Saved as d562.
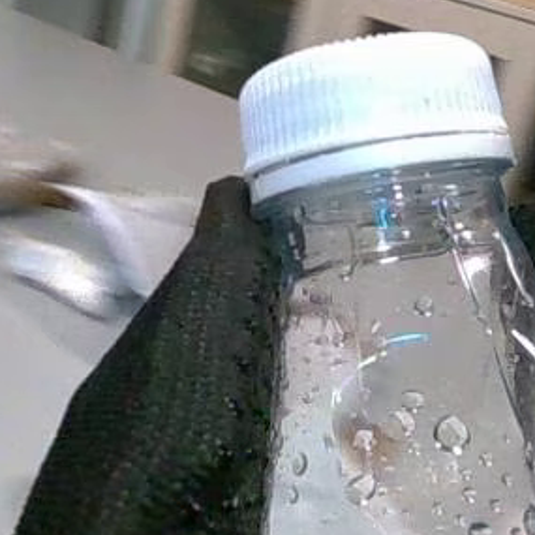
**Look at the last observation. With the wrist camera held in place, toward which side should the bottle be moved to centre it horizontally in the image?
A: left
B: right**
A

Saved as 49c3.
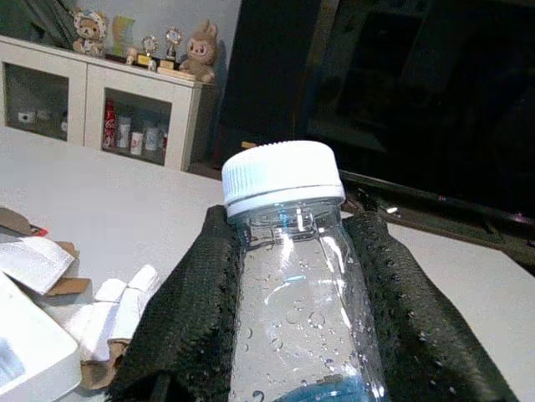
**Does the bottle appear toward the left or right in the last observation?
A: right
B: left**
B

